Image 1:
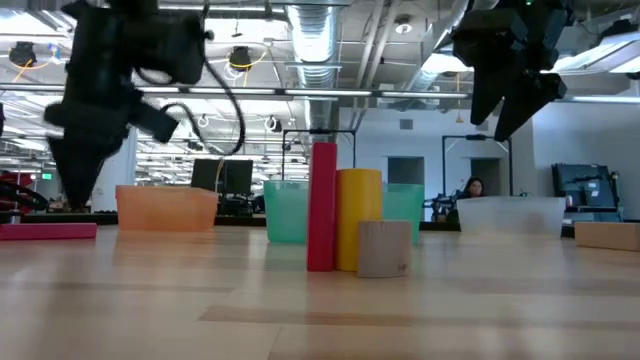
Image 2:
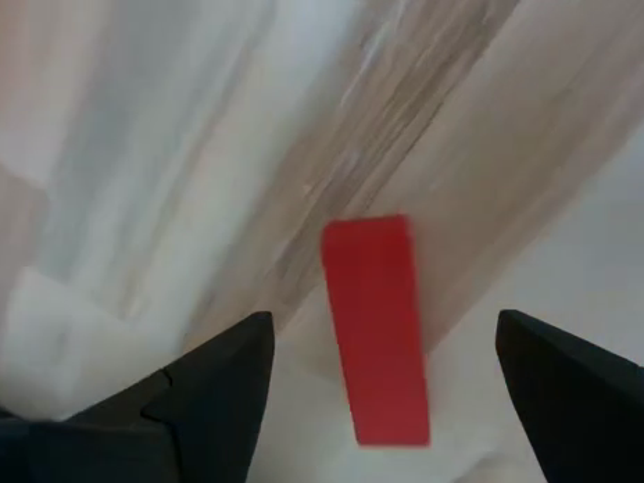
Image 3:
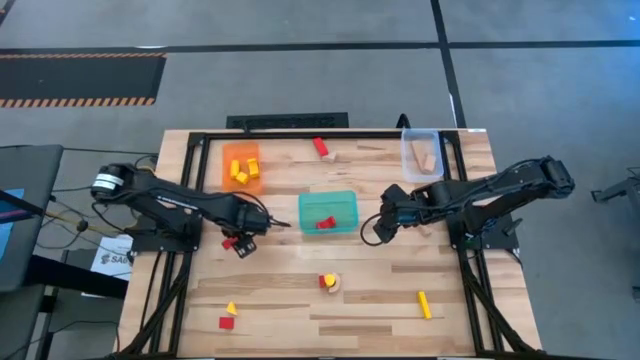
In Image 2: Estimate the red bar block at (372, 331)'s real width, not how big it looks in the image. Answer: 0.026 m.
